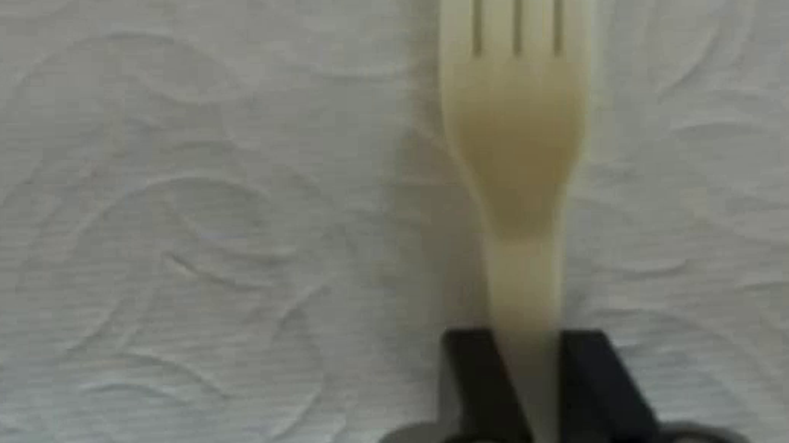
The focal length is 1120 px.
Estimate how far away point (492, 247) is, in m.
0.168
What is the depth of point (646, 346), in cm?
16.9
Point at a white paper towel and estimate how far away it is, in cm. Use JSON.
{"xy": [34, 224], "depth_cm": 18.3}
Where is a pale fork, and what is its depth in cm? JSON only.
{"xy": [520, 121], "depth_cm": 16.8}
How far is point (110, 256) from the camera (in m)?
0.181
